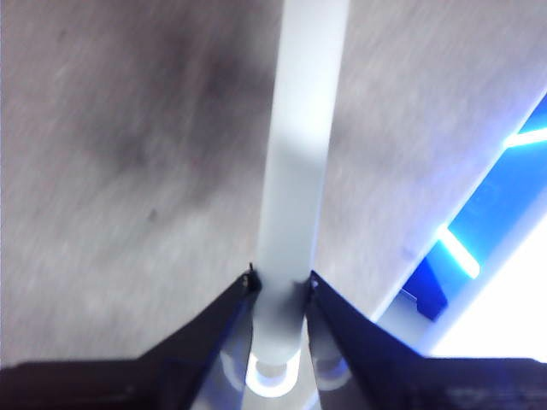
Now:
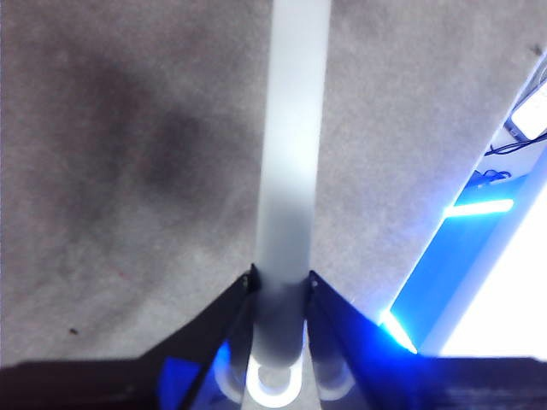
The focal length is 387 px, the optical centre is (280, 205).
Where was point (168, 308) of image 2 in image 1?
[238, 197]
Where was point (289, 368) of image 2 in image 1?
moved
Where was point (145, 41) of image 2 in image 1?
out of view
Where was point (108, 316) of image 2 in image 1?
[183, 201]
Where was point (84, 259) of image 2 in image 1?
[160, 147]
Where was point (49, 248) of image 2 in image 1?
[128, 135]
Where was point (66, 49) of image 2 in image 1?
out of view
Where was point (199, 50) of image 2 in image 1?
out of view
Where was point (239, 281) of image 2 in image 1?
on the gripper
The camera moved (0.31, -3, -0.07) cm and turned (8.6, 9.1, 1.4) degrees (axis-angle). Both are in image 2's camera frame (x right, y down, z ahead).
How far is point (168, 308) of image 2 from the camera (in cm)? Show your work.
Match in image 1: (238, 197)
Lens distortion: small
Without the rotation = (238, 197) rotated by (-8.6, -9.1, -1.4) degrees = (174, 258)
Parallax in y = 258 - 308 = -50 px
Pixels from centre = 258 - 205 = 53 px
Depth = (focal length * move down - pixels from centre * move ahead) / parallax = (387 * (-3) - 53 * (-0.07)) / (-50) = (-1161 - (-3.71)) / (-50) = -1157.29 / (-50) = 23.1 cm
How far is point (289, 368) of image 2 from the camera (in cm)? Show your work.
Match in image 1: it moved, so can't triangulate
Depth ≈ 12.3 cm
